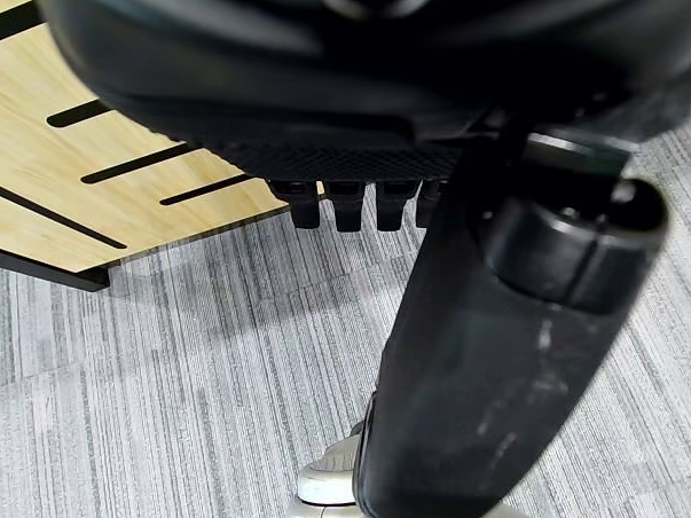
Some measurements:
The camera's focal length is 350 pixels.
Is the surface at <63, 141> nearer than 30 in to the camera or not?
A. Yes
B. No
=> A
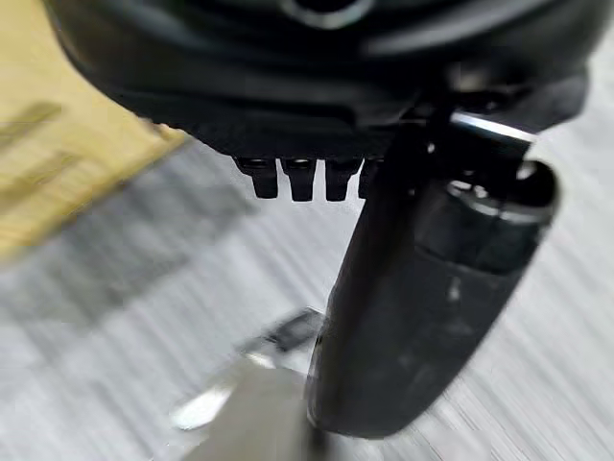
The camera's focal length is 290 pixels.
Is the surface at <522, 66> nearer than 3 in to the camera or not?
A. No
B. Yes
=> B
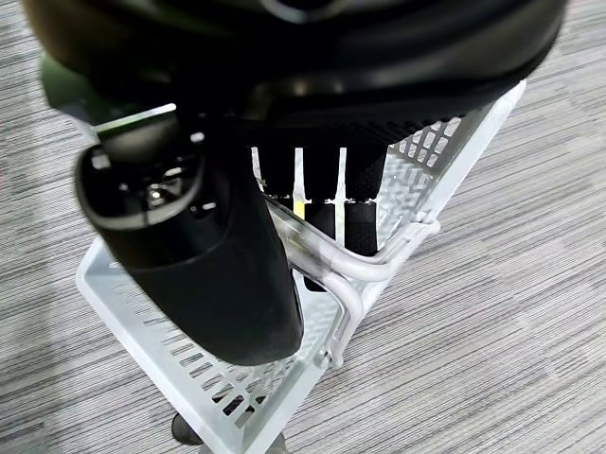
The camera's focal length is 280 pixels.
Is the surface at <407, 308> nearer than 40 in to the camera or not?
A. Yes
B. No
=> A
